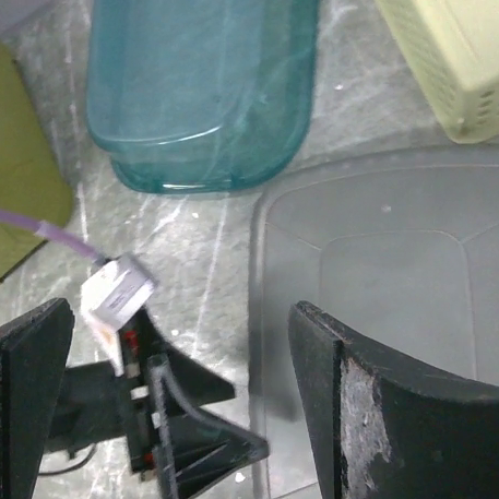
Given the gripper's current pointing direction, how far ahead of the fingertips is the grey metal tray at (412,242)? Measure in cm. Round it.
12 cm ahead.
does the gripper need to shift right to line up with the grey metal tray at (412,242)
Yes.
